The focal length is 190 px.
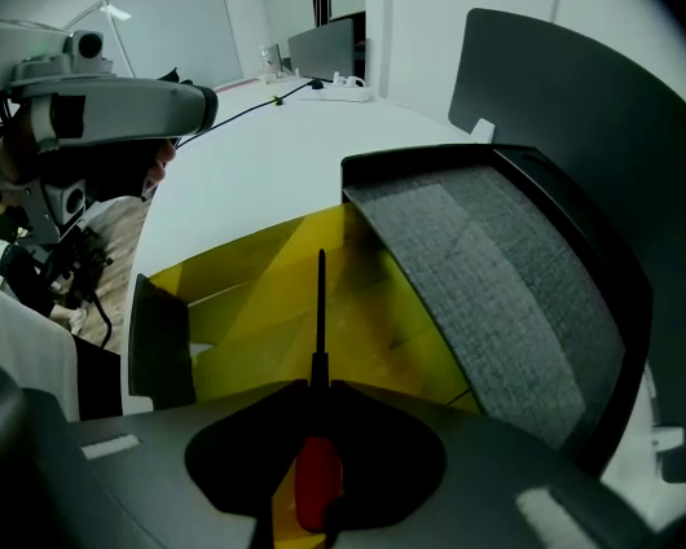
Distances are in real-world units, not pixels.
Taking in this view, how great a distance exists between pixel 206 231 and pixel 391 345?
0.216m

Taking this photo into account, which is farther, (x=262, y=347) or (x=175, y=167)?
(x=175, y=167)

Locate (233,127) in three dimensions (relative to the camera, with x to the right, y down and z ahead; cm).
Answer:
(-25.4, -36.5, 37.0)

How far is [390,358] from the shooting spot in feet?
0.397

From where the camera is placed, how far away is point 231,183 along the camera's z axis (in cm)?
23.1

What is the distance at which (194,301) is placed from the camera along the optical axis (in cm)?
13.7

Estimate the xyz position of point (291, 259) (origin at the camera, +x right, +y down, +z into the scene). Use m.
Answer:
(-0.041, -0.012, 0.152)

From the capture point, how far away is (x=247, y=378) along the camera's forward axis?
0.365 feet

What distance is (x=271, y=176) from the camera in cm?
23.5

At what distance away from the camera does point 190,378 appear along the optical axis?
0.345 ft

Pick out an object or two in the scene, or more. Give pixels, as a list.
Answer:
- screwdriver (319, 477)

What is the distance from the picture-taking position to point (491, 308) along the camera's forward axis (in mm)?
79

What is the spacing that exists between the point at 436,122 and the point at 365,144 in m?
0.253

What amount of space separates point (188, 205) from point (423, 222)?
283 mm

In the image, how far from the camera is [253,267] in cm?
13.9

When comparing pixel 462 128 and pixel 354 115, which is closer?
pixel 462 128

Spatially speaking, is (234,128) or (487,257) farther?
(234,128)

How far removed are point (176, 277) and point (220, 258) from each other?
3.7cm
